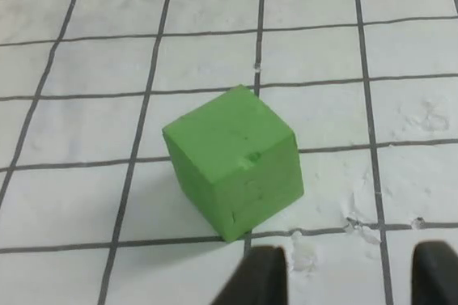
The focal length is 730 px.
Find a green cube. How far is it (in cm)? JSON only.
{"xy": [234, 160], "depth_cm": 24.4}
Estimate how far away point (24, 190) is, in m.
0.29
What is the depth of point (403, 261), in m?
0.25
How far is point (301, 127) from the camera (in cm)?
30.4
